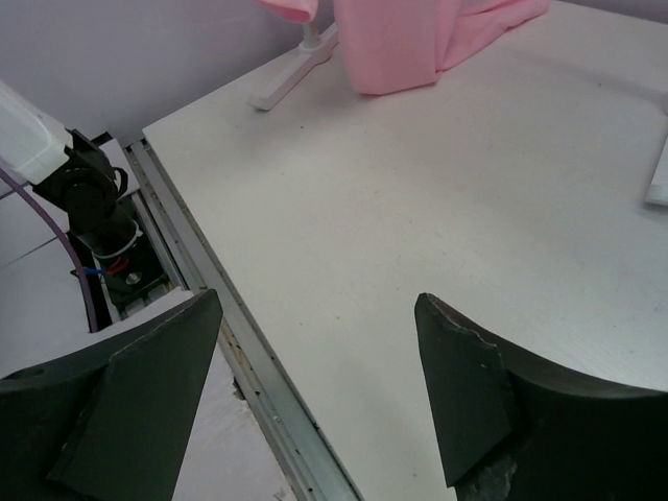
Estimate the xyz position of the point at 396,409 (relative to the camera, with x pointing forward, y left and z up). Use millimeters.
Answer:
(337, -51, -126)

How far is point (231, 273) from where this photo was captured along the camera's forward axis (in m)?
0.472

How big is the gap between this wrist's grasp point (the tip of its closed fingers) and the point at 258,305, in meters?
0.298

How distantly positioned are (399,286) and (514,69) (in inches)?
15.93

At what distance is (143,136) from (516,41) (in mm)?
681

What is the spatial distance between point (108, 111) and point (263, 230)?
0.449 meters

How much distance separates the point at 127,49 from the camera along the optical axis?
687mm

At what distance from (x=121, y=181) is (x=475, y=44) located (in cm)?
57.7

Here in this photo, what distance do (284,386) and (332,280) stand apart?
0.120 metres

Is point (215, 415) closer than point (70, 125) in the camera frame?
Yes

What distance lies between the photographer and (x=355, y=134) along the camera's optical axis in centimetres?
58.3

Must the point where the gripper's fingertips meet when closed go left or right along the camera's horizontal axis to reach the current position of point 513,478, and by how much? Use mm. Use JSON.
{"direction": "right", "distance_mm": 39}

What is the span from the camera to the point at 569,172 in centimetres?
44.9

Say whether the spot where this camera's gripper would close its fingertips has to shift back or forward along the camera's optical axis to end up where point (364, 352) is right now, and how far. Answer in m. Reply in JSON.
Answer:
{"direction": "forward", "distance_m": 0.225}

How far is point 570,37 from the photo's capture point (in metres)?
0.609

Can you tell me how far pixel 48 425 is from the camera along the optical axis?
0.060 metres

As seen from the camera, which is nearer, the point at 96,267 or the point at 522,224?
the point at 522,224

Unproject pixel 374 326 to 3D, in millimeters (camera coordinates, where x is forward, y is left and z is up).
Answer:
(389, -38, -66)

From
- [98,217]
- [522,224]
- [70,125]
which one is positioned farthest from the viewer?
[70,125]

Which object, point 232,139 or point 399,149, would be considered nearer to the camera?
point 399,149

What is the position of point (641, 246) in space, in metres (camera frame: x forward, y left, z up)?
(0.375, -0.285, 0.009)

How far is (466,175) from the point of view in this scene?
48.3cm

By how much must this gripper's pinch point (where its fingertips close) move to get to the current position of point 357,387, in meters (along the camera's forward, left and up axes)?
(0.207, -0.026, -0.098)

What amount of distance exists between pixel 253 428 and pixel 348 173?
326 millimetres

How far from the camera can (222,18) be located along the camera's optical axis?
0.736m

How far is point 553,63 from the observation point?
0.579 metres

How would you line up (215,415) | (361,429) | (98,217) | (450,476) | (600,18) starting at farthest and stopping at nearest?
(600,18)
(98,217)
(215,415)
(361,429)
(450,476)
